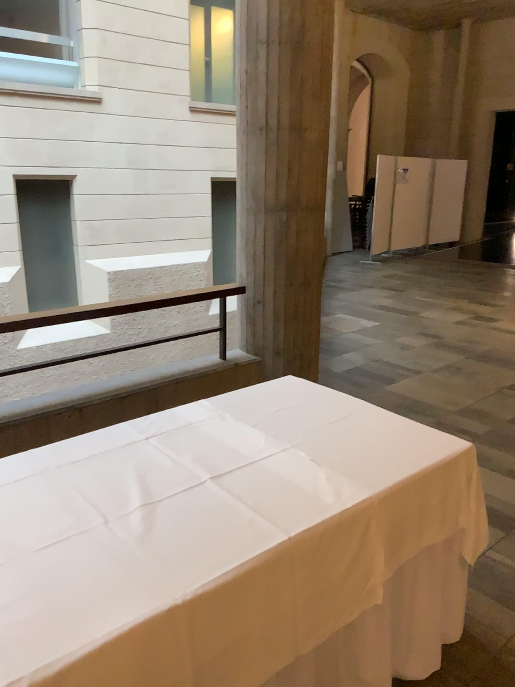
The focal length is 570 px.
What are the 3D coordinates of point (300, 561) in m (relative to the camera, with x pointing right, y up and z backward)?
(0.11, -0.54, -1.37)

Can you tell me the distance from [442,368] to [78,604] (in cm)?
404

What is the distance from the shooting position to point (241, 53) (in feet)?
9.94

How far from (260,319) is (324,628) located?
217 cm

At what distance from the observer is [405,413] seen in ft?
12.7

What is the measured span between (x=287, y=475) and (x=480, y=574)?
122cm

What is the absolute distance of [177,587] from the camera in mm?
1171

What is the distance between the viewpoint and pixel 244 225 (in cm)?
331

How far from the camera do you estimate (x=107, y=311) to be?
278cm

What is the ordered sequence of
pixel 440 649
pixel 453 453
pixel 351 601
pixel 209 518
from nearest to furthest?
pixel 209 518
pixel 351 601
pixel 453 453
pixel 440 649

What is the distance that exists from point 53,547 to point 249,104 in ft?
8.29

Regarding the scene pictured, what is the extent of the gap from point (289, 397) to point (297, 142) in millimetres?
1633

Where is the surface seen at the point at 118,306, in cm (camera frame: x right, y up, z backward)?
(-69, 15, -284)

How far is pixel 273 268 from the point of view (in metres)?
3.35

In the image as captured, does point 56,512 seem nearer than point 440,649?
Yes

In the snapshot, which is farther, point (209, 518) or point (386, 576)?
point (386, 576)

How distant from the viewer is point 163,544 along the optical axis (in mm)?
1309

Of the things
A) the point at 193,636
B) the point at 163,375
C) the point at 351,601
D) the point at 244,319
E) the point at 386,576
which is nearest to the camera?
the point at 193,636

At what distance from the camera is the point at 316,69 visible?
313 cm

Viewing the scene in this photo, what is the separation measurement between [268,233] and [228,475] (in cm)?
195

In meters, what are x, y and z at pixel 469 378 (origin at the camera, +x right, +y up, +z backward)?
(1.67, -0.33, -4.48)

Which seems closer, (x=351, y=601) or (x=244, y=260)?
(x=351, y=601)

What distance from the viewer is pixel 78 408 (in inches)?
112
